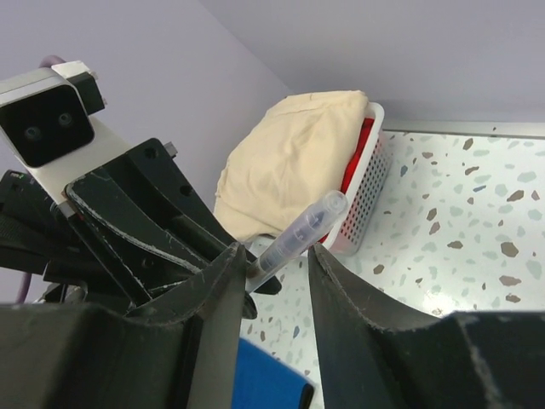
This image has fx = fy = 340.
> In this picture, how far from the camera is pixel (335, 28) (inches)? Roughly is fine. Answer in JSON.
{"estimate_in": 19}
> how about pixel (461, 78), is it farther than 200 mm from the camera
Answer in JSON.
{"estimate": true}
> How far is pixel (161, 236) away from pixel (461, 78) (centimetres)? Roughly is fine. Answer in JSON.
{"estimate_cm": 46}
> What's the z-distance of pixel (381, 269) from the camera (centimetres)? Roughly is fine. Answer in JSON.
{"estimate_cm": 51}
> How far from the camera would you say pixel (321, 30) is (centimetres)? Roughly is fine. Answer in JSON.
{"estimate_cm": 52}
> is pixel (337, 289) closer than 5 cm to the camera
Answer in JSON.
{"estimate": false}
